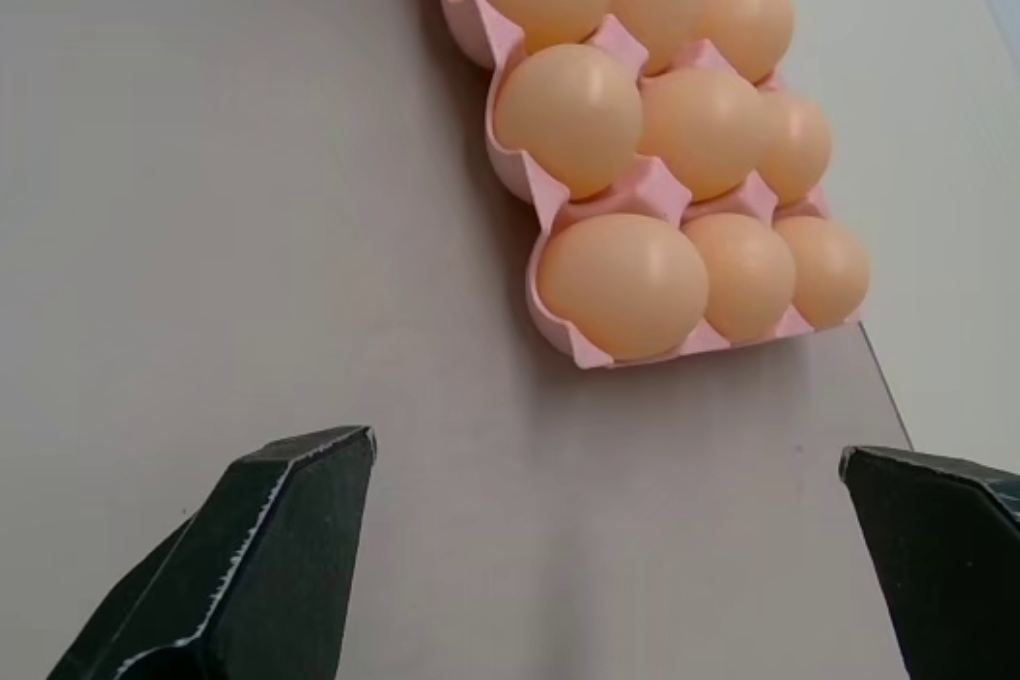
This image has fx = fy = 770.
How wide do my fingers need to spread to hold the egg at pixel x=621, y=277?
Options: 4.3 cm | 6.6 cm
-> 4.3 cm
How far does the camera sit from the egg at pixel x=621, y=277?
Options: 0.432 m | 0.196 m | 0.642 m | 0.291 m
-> 0.196 m
